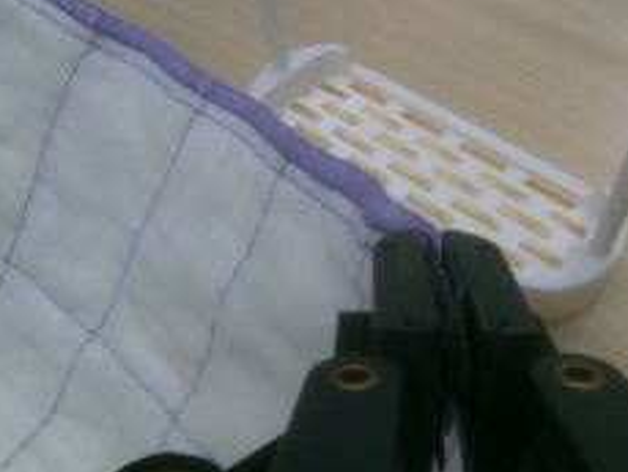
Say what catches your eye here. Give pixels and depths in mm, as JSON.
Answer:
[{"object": "cloth", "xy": [69, 267], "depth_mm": 203}]

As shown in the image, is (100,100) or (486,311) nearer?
(486,311)

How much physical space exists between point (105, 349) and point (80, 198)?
0.161 feet

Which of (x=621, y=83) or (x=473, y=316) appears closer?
(x=473, y=316)

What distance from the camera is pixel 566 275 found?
0.189m

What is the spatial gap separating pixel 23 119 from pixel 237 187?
0.079 m

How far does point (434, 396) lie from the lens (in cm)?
7.8

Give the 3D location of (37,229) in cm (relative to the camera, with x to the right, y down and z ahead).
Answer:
(-9.1, -0.2, 20.6)

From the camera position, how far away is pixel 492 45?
302 mm

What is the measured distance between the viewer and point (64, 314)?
205 mm

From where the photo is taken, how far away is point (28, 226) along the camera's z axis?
0.207 metres

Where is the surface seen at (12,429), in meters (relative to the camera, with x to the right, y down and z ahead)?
(-0.098, 0.063, 0.203)

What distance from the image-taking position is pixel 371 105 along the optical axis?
0.267 m

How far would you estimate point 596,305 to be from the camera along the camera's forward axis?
20.8 centimetres

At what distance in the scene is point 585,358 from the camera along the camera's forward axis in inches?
2.80

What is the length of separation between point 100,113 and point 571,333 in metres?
0.173

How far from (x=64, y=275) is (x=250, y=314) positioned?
0.234ft
